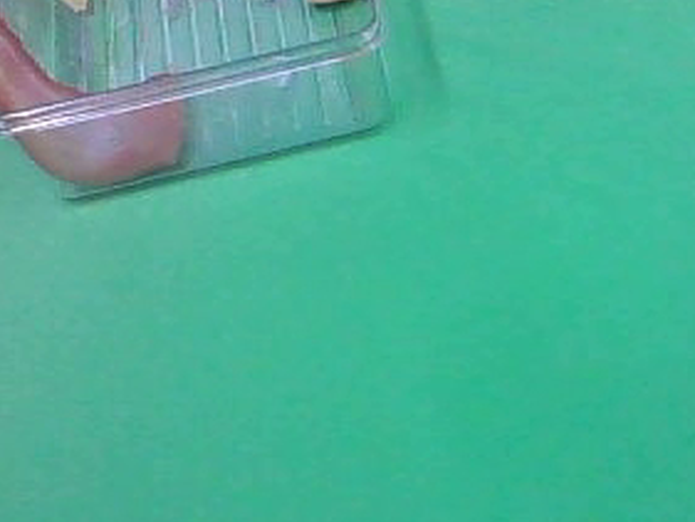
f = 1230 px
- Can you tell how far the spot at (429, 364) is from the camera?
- The camera is separated from the spot at (429, 364) by 38 centimeters.
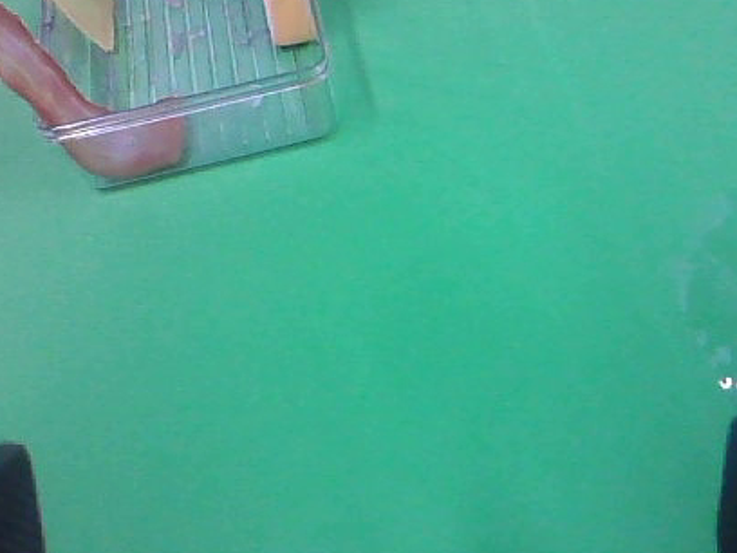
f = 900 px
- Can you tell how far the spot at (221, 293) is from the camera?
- The camera is separated from the spot at (221, 293) by 39 centimeters.
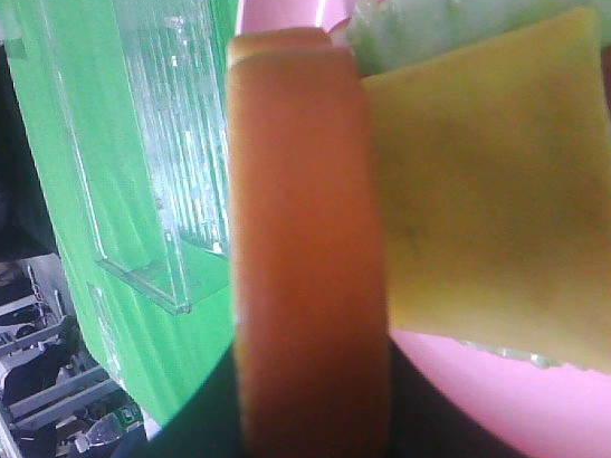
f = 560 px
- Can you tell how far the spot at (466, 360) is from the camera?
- The camera is separated from the spot at (466, 360) by 19 centimeters.
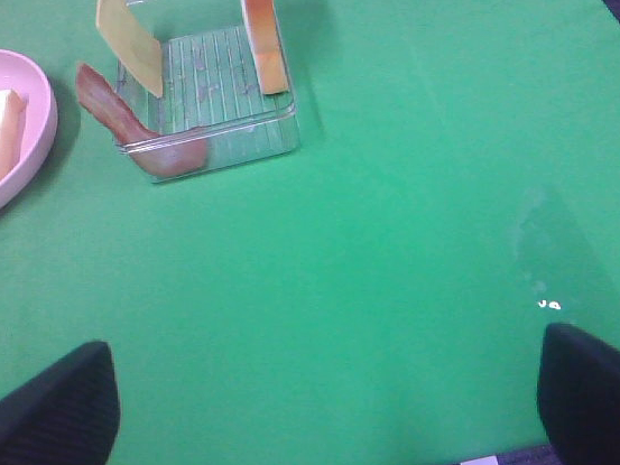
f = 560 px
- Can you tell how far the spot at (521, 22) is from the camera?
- The camera is separated from the spot at (521, 22) by 47 centimeters.
